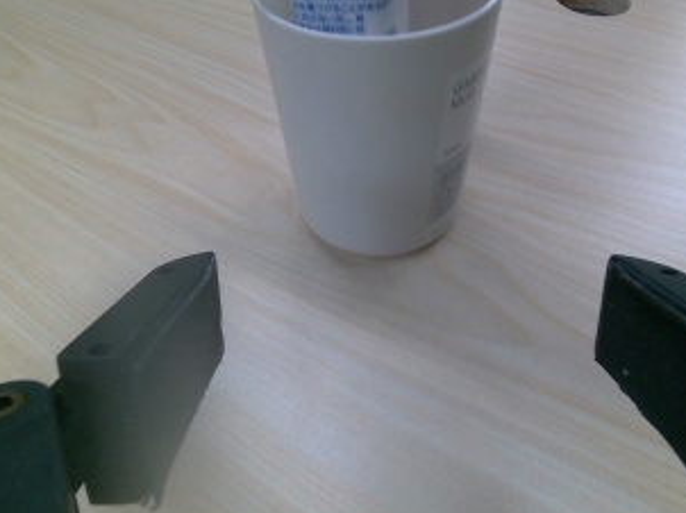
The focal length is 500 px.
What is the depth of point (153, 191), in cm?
22.9
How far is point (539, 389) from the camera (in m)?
0.17
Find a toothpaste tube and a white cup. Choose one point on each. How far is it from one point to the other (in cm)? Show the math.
Toothpaste tube: at (339, 5), depth: about 12.6 cm
White cup: at (378, 94), depth: about 13.6 cm
Difference in the image plane: about 2.2 cm
Depth difference = 13.6 - 12.6 = 1.0 cm
Distance = sqrt(difference in the image plane^2 + depth difference^2) = sqrt(2.2^2 + 1.0^2) = 2.4 cm
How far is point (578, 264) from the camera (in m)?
0.20
